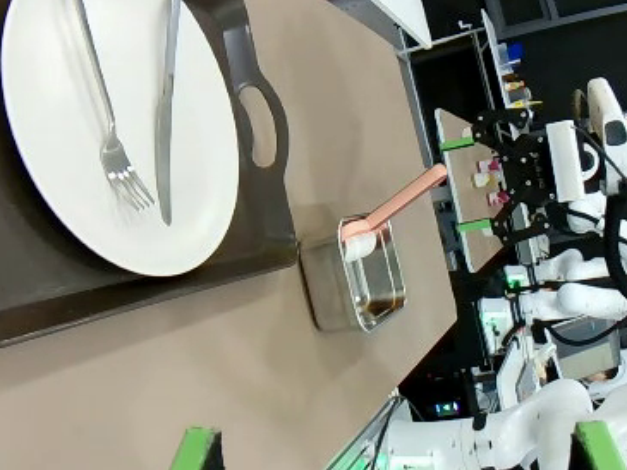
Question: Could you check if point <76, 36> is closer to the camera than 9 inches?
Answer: No.

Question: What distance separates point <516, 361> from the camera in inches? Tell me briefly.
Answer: The camera is 93.2 inches from point <516, 361>.

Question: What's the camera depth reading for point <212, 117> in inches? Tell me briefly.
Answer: 20.9 inches or so.

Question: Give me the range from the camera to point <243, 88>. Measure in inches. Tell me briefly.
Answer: It's 24.1 inches away.

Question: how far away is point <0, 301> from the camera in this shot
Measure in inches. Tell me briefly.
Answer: The camera is 12.7 inches from point <0, 301>.

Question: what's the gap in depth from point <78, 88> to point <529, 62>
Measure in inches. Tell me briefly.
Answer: 172.3 inches.

